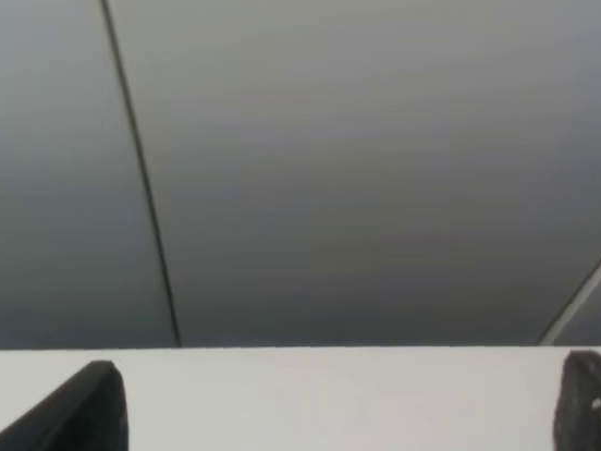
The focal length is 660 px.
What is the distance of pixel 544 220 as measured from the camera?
0.527 m

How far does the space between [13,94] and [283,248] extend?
0.769ft

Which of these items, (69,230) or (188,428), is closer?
(188,428)

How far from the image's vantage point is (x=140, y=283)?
0.576 metres

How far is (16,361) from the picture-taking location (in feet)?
1.252

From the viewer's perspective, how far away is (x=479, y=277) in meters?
0.594

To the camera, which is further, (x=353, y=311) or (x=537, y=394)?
(x=353, y=311)

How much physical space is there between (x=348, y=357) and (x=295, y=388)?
38 mm

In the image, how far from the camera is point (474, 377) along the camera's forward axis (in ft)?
1.309

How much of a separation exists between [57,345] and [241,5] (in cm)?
43.8

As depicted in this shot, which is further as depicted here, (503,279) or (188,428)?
(503,279)

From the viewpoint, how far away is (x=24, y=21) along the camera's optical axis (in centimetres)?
35.5

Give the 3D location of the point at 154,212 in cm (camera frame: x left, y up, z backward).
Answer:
(11.0, 0.9, -49.8)

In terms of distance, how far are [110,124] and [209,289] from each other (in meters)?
0.208

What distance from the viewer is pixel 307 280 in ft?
1.919

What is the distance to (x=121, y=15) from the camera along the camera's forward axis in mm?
355

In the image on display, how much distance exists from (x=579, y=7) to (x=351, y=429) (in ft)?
0.875

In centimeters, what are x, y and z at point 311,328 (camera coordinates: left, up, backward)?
(-1.1, -10.2, -65.8)

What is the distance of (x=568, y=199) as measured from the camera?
1.662 ft

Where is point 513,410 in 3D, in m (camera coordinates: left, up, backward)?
(-0.123, -0.107, -0.388)

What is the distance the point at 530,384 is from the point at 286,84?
0.760 ft
